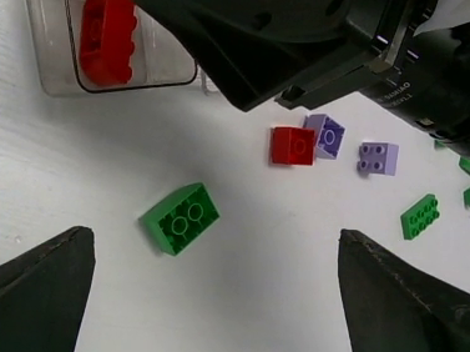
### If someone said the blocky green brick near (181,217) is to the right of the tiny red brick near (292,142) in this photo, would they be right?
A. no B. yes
A

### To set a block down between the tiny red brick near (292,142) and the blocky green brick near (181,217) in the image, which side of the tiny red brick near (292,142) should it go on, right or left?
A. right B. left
B

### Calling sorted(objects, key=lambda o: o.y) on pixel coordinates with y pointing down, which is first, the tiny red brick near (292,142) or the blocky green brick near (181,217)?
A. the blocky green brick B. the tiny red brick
B

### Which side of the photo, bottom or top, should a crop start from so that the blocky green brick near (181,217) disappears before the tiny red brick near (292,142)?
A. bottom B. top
A

